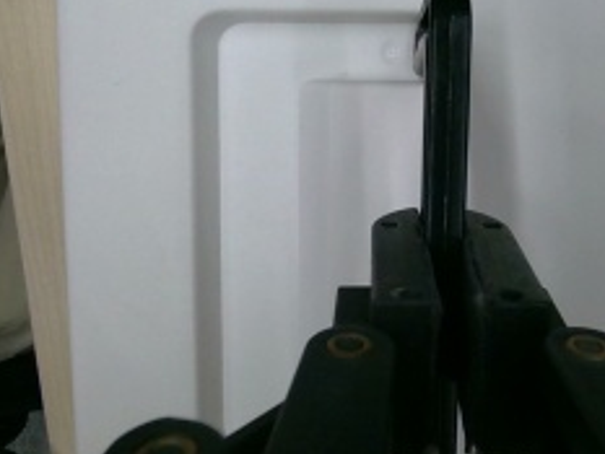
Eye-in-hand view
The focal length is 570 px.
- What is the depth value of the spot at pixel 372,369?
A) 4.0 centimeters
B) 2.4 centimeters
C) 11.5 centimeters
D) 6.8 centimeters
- D)
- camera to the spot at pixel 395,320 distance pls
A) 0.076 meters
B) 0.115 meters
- A)
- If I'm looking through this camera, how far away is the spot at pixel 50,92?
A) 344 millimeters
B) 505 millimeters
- A)
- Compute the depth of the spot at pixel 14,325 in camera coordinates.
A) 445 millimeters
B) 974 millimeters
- A)
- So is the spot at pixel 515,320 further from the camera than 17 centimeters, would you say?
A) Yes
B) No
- B)
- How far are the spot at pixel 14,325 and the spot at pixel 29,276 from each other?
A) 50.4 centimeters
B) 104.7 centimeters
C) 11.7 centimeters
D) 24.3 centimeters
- C)
